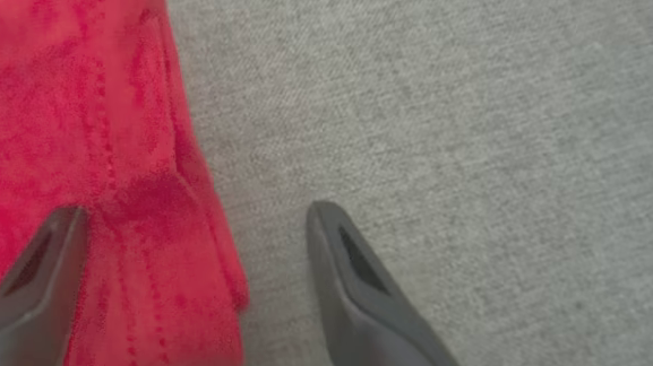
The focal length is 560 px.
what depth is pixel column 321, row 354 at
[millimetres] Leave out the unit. 103
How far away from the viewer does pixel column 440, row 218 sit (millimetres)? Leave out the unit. 117
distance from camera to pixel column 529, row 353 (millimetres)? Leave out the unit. 110
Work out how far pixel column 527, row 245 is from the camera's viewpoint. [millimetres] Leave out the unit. 118
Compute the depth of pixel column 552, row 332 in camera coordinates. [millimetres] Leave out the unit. 112
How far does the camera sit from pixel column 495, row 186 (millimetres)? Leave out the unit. 121
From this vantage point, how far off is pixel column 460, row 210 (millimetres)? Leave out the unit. 118
